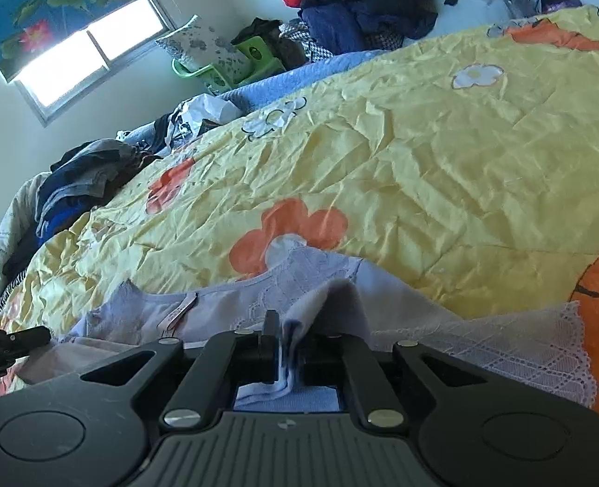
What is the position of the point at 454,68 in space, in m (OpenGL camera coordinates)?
(0.180, 0.199, -0.332)

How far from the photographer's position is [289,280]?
0.694 feet

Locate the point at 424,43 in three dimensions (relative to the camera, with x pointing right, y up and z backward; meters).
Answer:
(0.190, 0.295, -0.431)

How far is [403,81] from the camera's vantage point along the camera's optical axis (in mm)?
363

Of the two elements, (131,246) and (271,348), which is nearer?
(271,348)

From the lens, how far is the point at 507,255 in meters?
0.152

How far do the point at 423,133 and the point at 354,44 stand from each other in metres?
1.059

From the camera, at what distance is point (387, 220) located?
212 mm

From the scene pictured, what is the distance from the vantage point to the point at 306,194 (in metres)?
0.274

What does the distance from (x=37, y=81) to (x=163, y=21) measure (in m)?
0.954

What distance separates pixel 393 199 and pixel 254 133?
300 millimetres

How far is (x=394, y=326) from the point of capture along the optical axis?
15.5 centimetres

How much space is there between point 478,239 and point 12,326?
2.018 feet

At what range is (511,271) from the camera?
14.6 centimetres

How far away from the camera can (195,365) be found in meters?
0.075

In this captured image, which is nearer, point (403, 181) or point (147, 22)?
point (403, 181)

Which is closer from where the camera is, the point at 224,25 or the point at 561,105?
the point at 561,105

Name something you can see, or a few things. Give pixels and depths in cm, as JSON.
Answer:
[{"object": "green basket", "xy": [215, 64], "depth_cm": 167.7}, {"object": "yellow bedspread", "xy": [452, 167], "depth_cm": 21.9}]
